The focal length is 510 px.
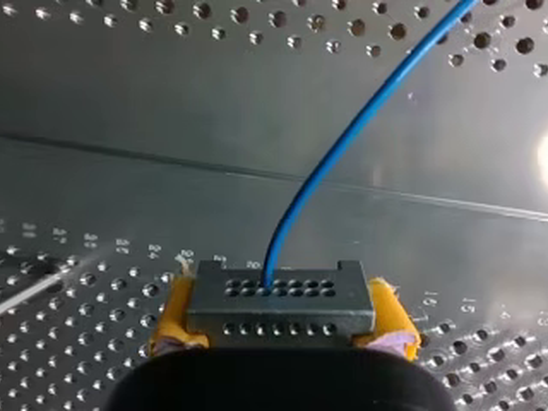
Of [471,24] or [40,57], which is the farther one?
[40,57]

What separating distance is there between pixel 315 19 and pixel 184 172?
0.353 feet

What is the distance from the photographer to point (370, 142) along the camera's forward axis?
27.1 centimetres

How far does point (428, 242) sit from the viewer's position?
0.906 feet

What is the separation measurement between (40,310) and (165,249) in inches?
3.77

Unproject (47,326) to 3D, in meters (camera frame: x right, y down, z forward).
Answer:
(-0.144, 0.077, 0.327)

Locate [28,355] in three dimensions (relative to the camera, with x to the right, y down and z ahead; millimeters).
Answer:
(-160, 97, 333)

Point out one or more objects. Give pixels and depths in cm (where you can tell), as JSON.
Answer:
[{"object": "blue cable", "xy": [351, 129]}, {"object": "connector", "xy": [281, 297]}, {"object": "counter", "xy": [77, 172], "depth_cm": 30.2}]

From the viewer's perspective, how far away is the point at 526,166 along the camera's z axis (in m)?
0.261

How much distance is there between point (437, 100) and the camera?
0.261 meters

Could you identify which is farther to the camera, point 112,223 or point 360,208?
point 112,223

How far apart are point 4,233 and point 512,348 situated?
0.999ft

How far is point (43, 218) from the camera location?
0.312 metres

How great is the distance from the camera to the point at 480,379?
287 mm

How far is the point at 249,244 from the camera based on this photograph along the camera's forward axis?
0.293 meters

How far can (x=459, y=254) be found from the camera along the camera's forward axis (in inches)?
10.82

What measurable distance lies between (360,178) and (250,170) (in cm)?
6.0

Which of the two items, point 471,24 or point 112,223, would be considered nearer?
point 471,24
